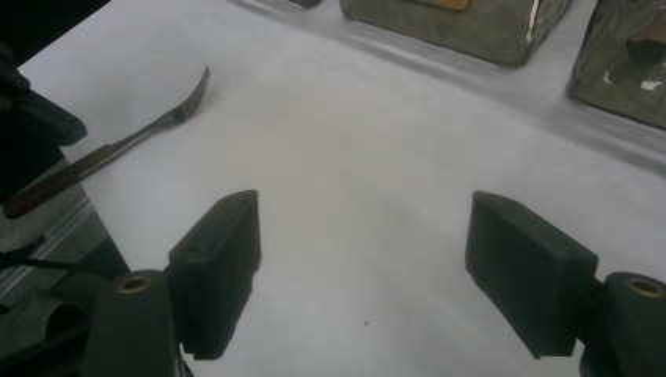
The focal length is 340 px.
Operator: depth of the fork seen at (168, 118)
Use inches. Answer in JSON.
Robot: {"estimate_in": 11.2}
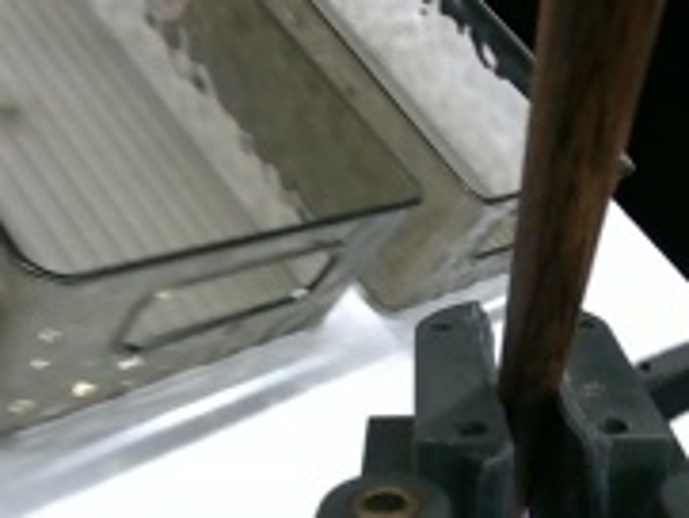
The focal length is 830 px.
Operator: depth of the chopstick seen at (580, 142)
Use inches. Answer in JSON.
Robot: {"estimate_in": 2.4}
